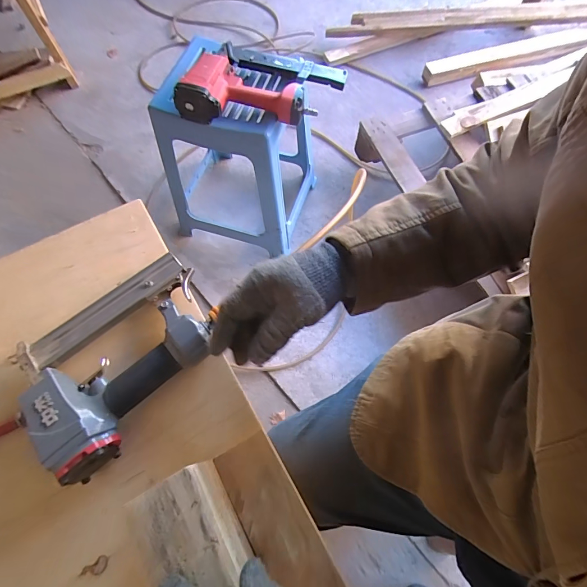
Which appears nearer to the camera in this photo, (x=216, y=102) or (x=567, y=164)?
(x=567, y=164)

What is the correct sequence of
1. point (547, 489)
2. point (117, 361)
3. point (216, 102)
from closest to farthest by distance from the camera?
1. point (547, 489)
2. point (117, 361)
3. point (216, 102)

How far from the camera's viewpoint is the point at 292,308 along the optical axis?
31.8 centimetres

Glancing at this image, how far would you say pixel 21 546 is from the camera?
357 millimetres

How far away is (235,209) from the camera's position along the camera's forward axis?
3.734 feet

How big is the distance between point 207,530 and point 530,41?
186.3 centimetres

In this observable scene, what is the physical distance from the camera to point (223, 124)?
2.434ft

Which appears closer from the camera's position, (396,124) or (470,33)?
(396,124)

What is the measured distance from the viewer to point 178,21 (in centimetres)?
135.1

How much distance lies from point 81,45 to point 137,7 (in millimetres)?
293

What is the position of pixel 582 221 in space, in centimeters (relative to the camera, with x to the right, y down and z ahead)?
(16.3, -4.0, 19.9)

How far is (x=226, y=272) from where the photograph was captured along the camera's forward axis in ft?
3.71

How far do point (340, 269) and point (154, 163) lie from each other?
110.6 centimetres

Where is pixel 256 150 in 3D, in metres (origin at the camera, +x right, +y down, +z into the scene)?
(-0.083, -0.319, 0.787)

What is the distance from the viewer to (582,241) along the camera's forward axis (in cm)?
20.1

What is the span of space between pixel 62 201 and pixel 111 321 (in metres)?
0.96

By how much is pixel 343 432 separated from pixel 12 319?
0.45 m

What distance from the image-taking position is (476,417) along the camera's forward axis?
0.36 meters

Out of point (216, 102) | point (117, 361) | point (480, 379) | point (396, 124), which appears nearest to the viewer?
point (480, 379)

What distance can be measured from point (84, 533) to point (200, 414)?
0.16 m

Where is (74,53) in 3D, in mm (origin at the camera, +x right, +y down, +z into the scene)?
(-817, -897, 1320)

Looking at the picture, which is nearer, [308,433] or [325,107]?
[308,433]

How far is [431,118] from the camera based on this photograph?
3.586 feet
